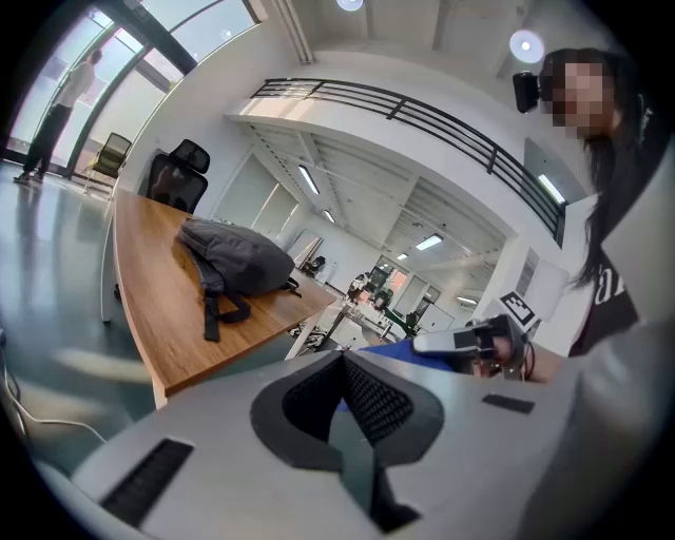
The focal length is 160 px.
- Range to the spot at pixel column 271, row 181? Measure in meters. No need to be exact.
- 4.38 meters, roughly.
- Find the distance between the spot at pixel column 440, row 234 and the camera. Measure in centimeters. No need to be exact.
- The depth is 327 centimeters.
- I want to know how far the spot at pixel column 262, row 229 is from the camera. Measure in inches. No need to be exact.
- It's roughly 184 inches from the lens.
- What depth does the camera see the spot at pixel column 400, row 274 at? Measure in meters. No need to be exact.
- The spot at pixel column 400, row 274 sits about 4.62 meters away.
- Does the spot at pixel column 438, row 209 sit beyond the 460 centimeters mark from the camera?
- no
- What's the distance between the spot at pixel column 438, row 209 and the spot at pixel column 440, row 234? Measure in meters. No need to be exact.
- 0.92 meters or so.
